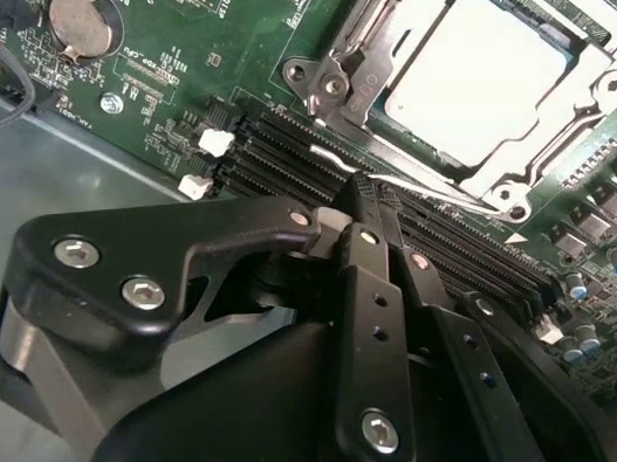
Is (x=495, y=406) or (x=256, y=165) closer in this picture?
(x=495, y=406)

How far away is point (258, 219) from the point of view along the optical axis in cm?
10.3

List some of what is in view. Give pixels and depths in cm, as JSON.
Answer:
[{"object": "thin bright locking lever", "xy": [408, 181], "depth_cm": 16.7}, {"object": "cpu cover", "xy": [611, 67], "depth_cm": 12.9}]

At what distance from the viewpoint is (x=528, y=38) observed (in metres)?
0.127

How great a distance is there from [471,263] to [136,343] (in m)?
0.148

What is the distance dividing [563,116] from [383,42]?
6.1cm

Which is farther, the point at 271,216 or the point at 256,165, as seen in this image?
the point at 256,165

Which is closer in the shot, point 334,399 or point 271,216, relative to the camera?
point 334,399

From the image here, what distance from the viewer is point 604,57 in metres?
0.127

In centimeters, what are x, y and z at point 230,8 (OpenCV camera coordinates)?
(-2.4, -6.9, 14.4)

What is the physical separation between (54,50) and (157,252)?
0.122 meters

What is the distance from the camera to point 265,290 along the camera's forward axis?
0.356 feet

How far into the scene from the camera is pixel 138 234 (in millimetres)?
82

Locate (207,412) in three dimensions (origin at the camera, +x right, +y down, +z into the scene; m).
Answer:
(-0.013, 0.024, 0.062)

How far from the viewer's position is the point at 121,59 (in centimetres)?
16.0

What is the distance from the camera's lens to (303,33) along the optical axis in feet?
0.474

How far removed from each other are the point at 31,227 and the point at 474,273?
0.524 feet

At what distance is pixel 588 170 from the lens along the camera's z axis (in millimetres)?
153
